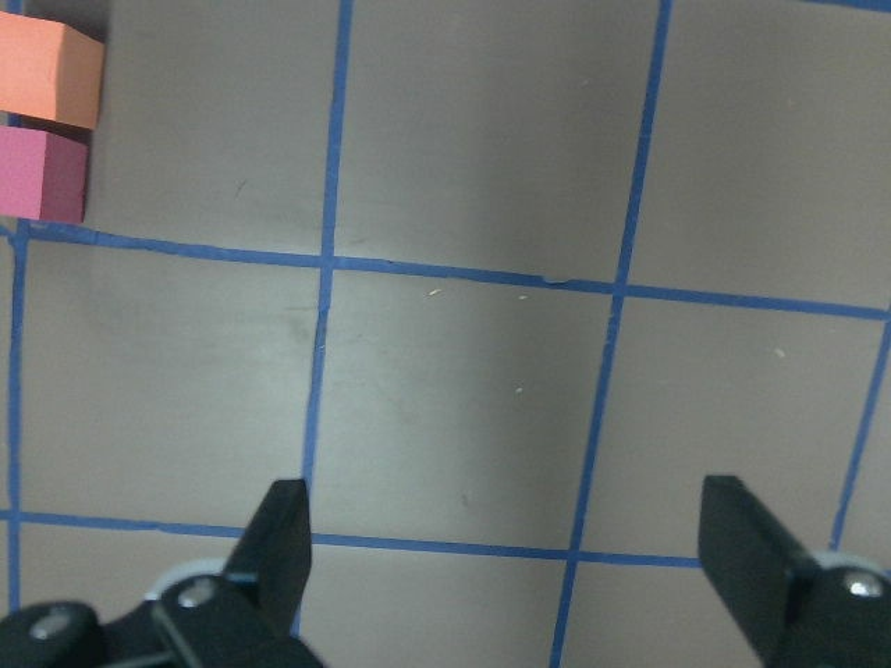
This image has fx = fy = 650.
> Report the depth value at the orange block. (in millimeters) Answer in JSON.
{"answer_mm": 427}
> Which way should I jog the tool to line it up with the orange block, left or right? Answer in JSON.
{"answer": "left"}
